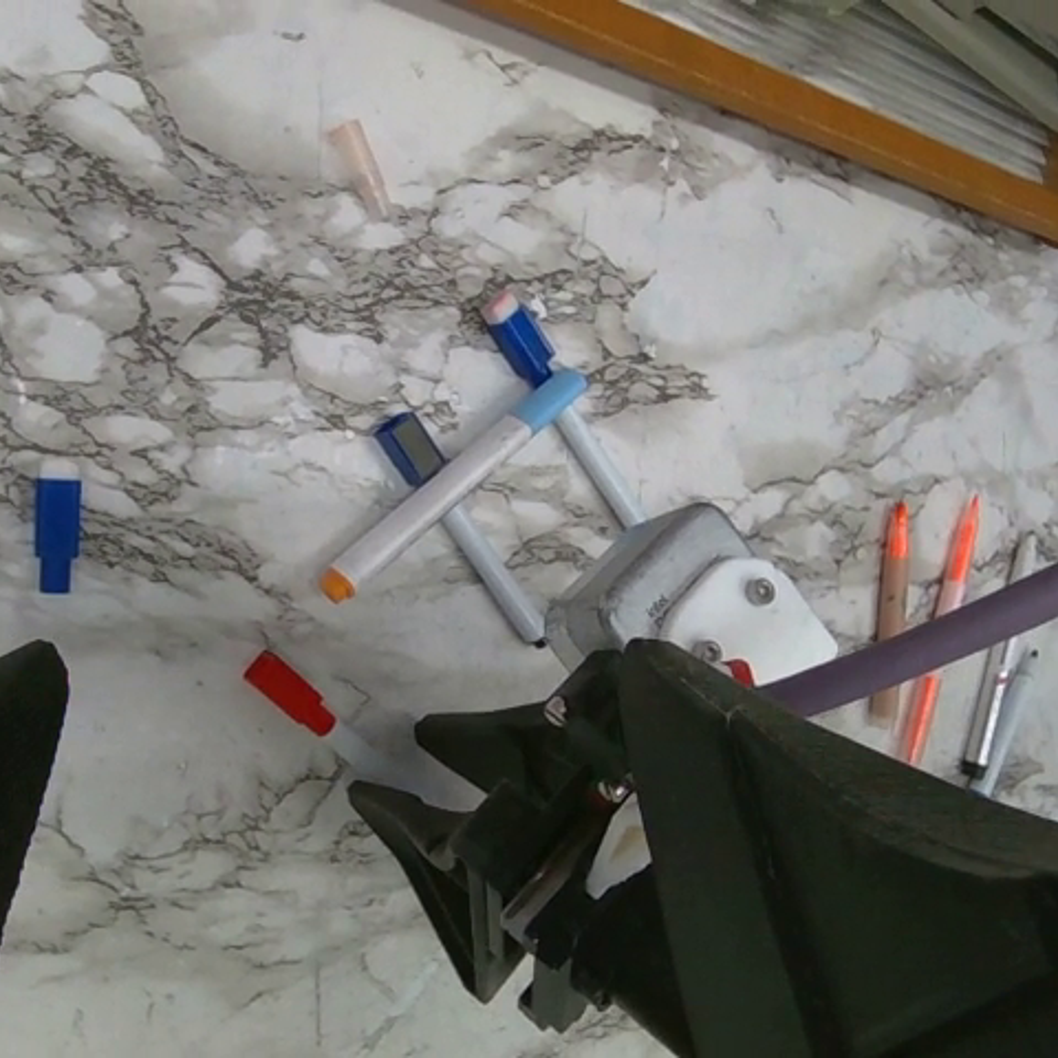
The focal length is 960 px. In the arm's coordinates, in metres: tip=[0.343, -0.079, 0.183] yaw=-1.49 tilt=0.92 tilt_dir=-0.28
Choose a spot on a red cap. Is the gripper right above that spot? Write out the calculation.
Red cap: pixel (272, 677)
Going straight down, the gripper lands at: (132, 582)
Gap right in the image ≈ 0.044 m
Gap up in the image ≈ -0.033 m
Image right, in the arm's axes = (cos(yaw), sin(yaw)) = (cos(-1.49), sin(-1.49)) = (0.081, -0.997)
Image up, in the arm's axes = (-sin(yaw), cos(yaw)) = (0.997, 0.081)
Move = gap right * image right + gap up * image up = 0.044 * (0.081, -0.997) + (-0.033) * (0.997, 0.081) = (-0.029, -0.047) m
Target = tip + move = (0.343, -0.079) + (-0.029, -0.047) = (0.314, -0.126) m
Length of the move = sqrt((-0.029)^2 + (-0.047)^2) = 0.055 m
Lined up (within 0.02 m)? 0.055 >= 0.02, so no
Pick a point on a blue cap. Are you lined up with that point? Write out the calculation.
Blue cap: pixel (58, 490)
Going straight down, the gripper lands at: (132, 582)
Gap right in the image ≈ -0.024 m
Gap up in the image ≈ 0.029 m
Image right, in the arm's axes = (cos(yaw), sin(yaw)) = (cos(-1.49), sin(-1.49)) = (0.081, -0.997)
Image up, in the arm's axes = (-sin(yaw), cos(yaw)) = (0.997, 0.081)
Move = gap right * image right + gap up * image up = -0.024 * (0.081, -0.997) + 0.029 * (0.997, 0.081) = (0.027, 0.026) m
Target = tip + move = (0.343, -0.079) + (0.027, 0.026) = (0.370, -0.053) m
Length of the move = sqrt(0.027^2 + 0.026^2) = 0.037 m
Lined up (within 0.02 m)? 0.037 >= 0.02, so no
